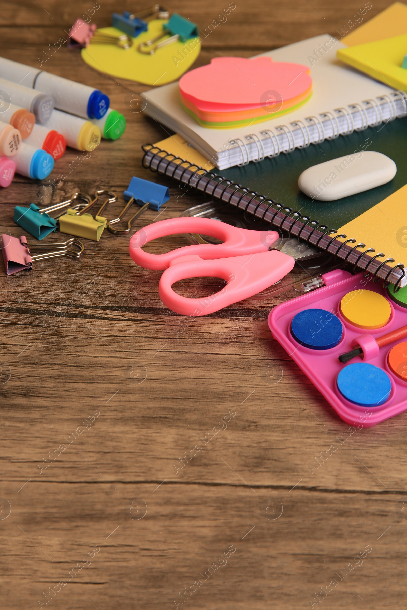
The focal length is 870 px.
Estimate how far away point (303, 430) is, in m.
0.38
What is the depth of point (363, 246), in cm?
42.3
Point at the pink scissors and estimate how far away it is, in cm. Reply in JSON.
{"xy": [212, 262], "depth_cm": 41.5}
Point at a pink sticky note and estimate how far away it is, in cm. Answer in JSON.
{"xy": [244, 83], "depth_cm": 48.8}
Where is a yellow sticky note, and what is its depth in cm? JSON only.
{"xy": [141, 61], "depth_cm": 57.5}
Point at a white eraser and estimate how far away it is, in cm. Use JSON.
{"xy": [347, 175], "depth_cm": 44.8}
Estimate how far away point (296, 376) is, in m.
0.40
